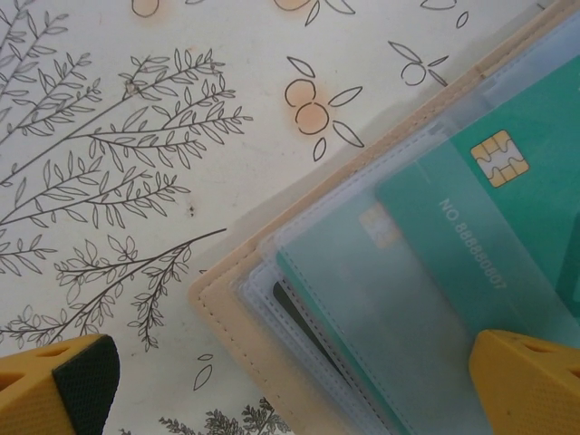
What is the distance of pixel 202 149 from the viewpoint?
104 mm

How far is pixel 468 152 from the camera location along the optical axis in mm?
85

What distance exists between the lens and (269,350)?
10.6 cm

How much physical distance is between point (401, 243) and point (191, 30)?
8.4 cm

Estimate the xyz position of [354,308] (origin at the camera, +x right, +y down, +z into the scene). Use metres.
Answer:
(0.018, 0.024, 0.093)

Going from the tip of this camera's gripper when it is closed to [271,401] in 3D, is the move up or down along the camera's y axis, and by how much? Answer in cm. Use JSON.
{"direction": "down", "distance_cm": 2.0}

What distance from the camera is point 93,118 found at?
0.343 feet

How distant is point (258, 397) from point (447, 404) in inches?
2.11

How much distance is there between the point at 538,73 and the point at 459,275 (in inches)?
2.25

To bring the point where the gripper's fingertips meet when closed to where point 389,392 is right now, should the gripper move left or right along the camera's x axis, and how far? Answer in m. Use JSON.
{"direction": "right", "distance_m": 0.026}

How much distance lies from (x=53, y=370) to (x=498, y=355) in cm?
9.7

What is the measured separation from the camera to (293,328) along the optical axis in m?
0.095

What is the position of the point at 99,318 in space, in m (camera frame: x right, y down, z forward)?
(-0.057, 0.031, 0.108)

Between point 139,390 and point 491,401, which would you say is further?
point 139,390

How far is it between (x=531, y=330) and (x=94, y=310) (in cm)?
12.2

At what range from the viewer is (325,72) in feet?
0.335

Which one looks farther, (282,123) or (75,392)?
(282,123)

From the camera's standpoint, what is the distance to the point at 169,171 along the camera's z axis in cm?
10.5

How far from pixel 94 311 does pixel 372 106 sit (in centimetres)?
10.3

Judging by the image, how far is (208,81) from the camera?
10.3 cm

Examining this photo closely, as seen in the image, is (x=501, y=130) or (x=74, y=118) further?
(x=74, y=118)

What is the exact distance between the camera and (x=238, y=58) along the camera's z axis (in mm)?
103

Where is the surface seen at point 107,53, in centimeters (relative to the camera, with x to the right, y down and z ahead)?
(-5.2, -4.8, 10.3)

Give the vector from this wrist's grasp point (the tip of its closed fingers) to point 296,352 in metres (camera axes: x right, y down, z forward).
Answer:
(0.001, 0.002, 0.004)

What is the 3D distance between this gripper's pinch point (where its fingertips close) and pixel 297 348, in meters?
0.004
